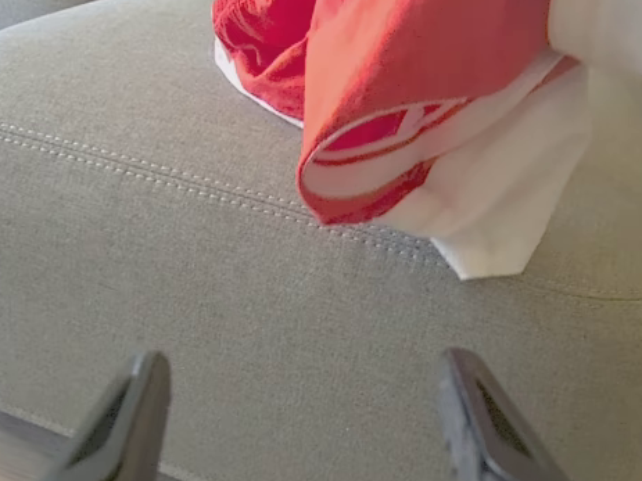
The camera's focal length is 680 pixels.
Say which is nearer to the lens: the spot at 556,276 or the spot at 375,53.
the spot at 375,53
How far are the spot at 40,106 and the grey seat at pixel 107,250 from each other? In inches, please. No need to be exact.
around 4 in
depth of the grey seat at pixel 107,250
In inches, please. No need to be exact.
around 16 in
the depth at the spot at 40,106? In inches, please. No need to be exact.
around 17 in
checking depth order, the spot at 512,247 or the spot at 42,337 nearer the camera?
the spot at 512,247
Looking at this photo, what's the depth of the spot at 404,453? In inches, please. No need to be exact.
around 16 in
